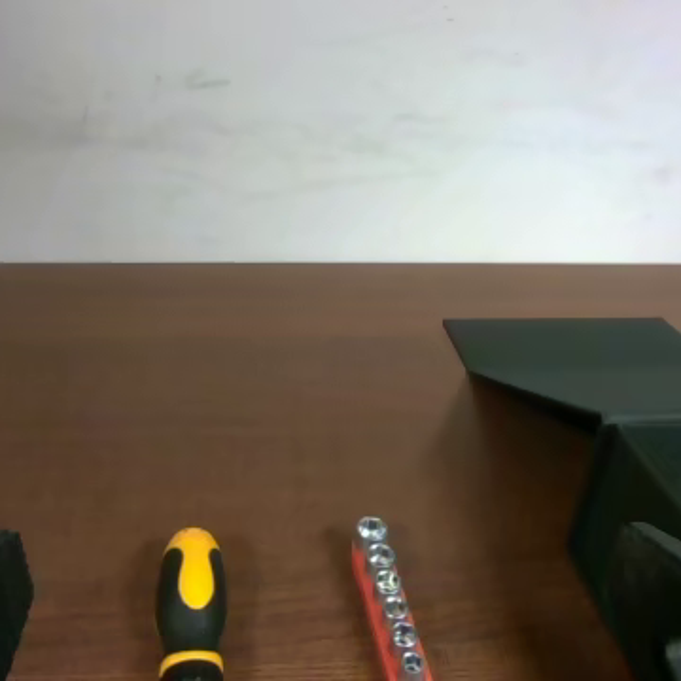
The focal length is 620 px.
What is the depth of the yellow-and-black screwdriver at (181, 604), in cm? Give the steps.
Actual size ≈ 2.9 cm
Edge pixels: (156, 604), (226, 604)
Size in pixels = 226 − 156 = 70 px
Depth = focal length × actual size / size in pixels = 620 × 2.9 / 70 = 25.7 cm
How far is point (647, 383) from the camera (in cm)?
44.8
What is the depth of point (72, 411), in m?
0.41
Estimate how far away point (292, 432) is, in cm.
40.5
